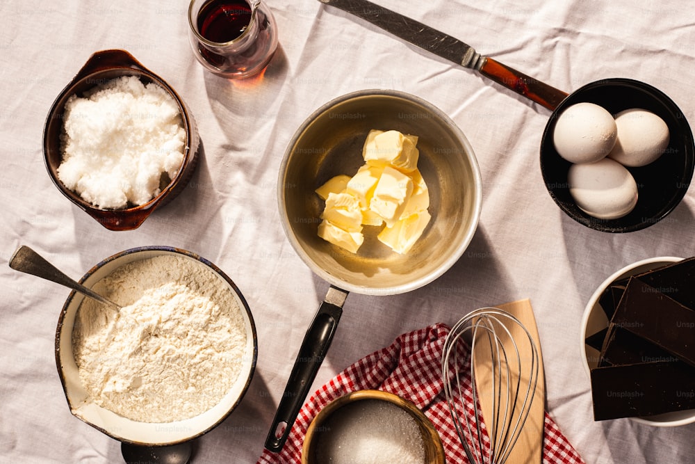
Operator: i need the depth for the white ceramic dish located at 128,424
a) 51.4 centimetres
b) 83.7 centimetres
Robot: a) 51.4 centimetres
Operator: What is the Euclidean distance between the metal spoon located at 51,273 and the brown ceramic bowl located at 54,131?
a) 5.6 centimetres
b) 11.0 centimetres
Robot: b) 11.0 centimetres
Operator: How broad is the white egg located at 602,188?
a) 6.6 centimetres
b) 4.4 centimetres
Robot: b) 4.4 centimetres
Operator: Quick one: depth of the brown ceramic bowl located at 54,131?
a) 24.3 centimetres
b) 51.7 centimetres
Robot: b) 51.7 centimetres
Operator: Determine the physical width of the brown ceramic bowl located at 54,131.
a) 11.7 centimetres
b) 8.2 centimetres
Robot: a) 11.7 centimetres
Operator: What depth would a depth sensor at the camera report for the metal saucepan located at 374,259?
a) 53.8 centimetres
b) 30.6 centimetres
Robot: a) 53.8 centimetres
